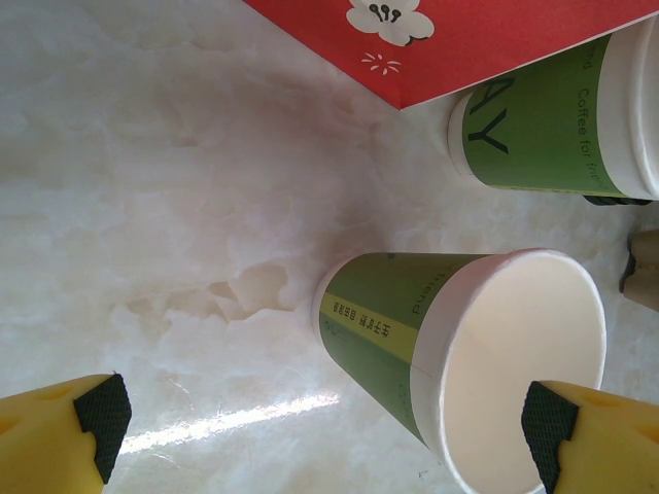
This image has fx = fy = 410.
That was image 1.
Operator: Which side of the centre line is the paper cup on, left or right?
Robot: right
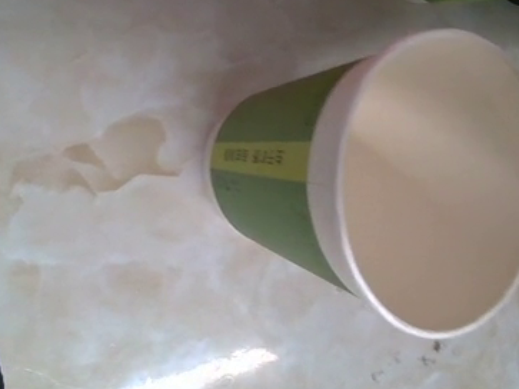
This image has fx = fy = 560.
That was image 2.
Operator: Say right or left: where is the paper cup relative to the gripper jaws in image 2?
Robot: right
